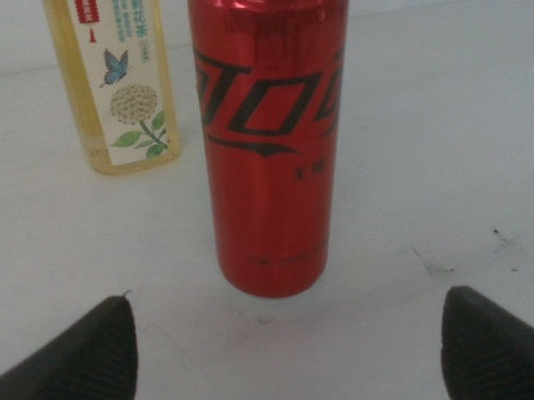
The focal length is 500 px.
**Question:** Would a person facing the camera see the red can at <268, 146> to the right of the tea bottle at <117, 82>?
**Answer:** No

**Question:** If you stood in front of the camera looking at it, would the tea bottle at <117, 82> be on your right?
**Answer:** Yes

